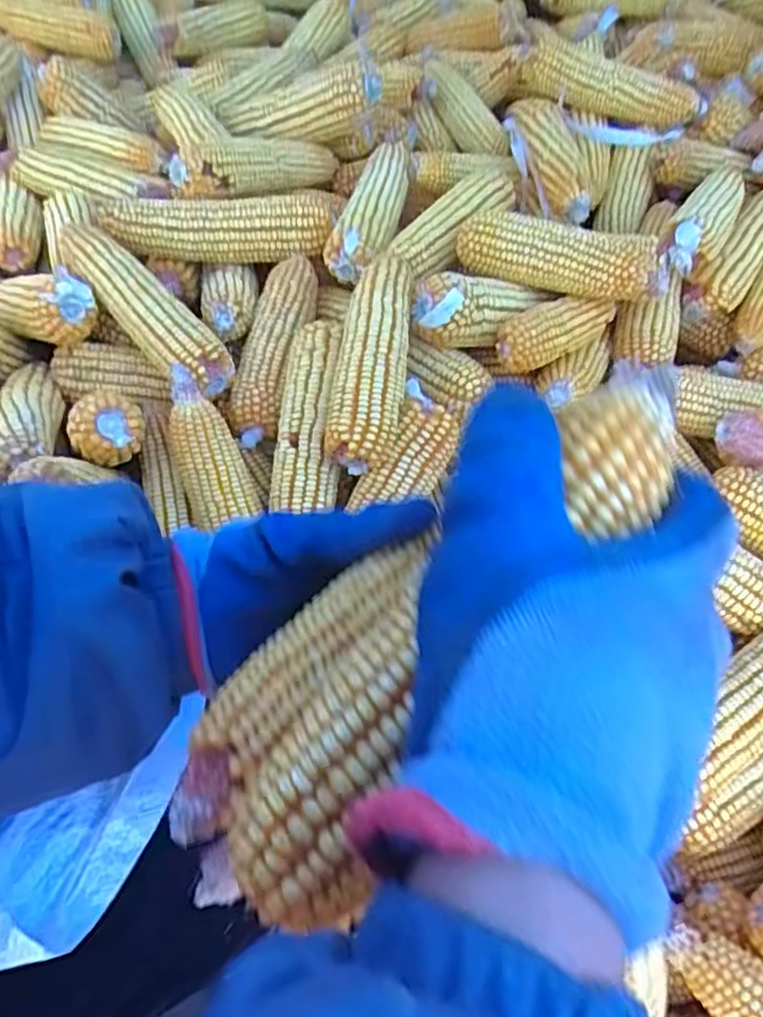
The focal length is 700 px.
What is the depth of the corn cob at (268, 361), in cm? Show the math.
Edges: (305, 257), (243, 444)
Physical size ≈ 17.7 cm
Apparent size = √((305 − 243)² + (444 − 257)²) = 197 px
Depth = focal length × physical size / apparent size = 700 × 17.7 / 197 = 62.9 cm
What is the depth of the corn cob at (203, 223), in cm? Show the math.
Edges: (99, 225), (336, 212)
Physical size ≈ 22.6 cm
Apparent size = √((336 − 99)² + (225 − 212)²) = 237 px
Depth = focal length × physical size / apparent size = 700 × 22.6 / 237 = 66.8 cm
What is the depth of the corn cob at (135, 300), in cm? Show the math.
Edges: (62, 228), (224, 391)
Physical size ≈ 20.1 cm
Apparent size = √((224 − 62)² + (391 − 228)²) = 230 px
Depth = focal length × physical size / apparent size = 700 × 20.1 / 230 = 61.2 cm
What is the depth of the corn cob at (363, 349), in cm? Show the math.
Edges: (392, 253), (353, 473)
Physical size ≈ 17.7 cm
Apparent size = √((392 − 353)² + (473 − 253)²) = 223 px
Depth = focal length × physical size / apparent size = 700 × 17.7 / 223 = 55.6 cm
